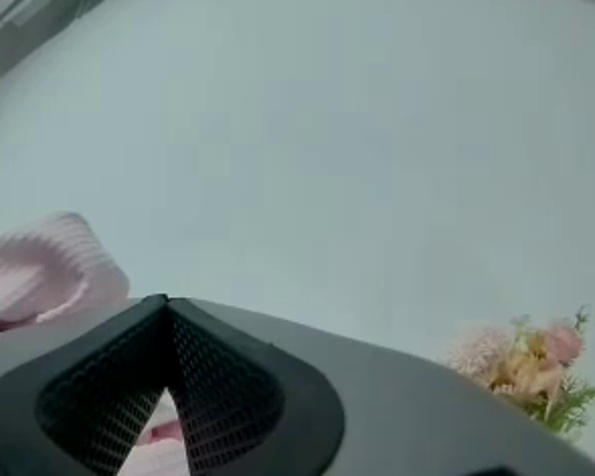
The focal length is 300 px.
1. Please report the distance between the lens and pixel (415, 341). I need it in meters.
The camera is 0.548 meters from pixel (415, 341).
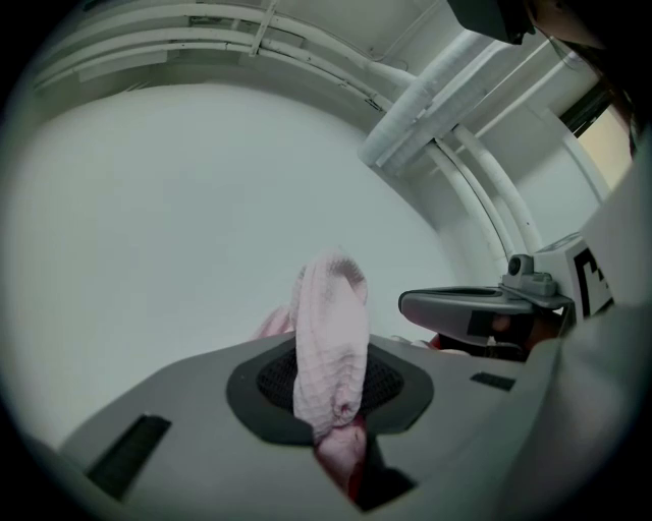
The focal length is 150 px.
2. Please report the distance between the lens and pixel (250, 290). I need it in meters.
The camera is 0.287 meters from pixel (250, 290).
